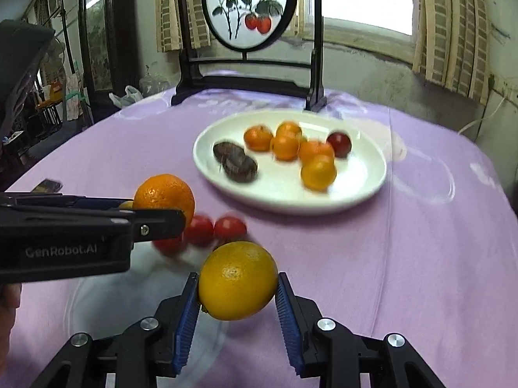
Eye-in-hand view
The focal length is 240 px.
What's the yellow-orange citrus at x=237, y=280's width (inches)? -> ~1.5 inches
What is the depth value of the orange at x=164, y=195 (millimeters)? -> ~150 millimeters
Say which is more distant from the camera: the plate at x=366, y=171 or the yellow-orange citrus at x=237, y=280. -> the plate
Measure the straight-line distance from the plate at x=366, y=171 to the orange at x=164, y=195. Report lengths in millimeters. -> ~257 millimeters
